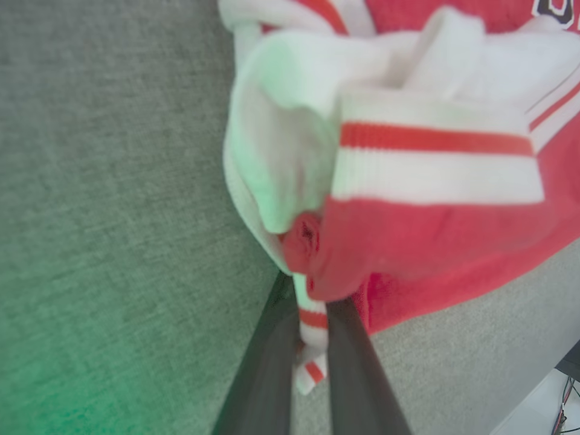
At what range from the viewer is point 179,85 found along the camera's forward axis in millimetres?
78

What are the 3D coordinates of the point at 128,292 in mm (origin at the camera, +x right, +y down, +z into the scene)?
(-43, 20, 83)

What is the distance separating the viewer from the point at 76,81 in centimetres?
7.1

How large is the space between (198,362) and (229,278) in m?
0.03

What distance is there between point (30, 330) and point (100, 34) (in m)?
0.07

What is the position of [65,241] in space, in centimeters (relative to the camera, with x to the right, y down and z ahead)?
(-5.5, 0.6, 7.6)

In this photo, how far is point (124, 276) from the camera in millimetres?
82

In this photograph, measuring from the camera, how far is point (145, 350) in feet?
0.28

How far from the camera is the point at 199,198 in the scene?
0.276 ft

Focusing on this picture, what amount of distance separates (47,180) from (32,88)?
0.070ft

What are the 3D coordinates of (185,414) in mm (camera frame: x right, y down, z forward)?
(-32, 61, 94)

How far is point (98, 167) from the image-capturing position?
76 mm

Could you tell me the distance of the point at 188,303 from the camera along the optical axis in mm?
88

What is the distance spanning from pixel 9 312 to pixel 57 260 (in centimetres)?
1.7

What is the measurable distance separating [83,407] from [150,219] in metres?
0.06

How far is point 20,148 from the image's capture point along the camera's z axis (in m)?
0.07

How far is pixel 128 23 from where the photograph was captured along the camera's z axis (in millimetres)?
73
